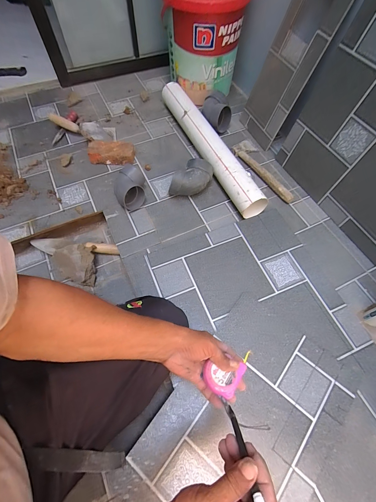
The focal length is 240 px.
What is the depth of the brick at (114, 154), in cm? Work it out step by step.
Edge pixels: (87, 152), (135, 153)
True span ≈ 17.3 cm
Apparent span = √((135 - 87)² + (153 - 152)²) = 48 px
Depth = focal length × true span / apparent span = 240 × 17.3 / 48 = 86.5 cm
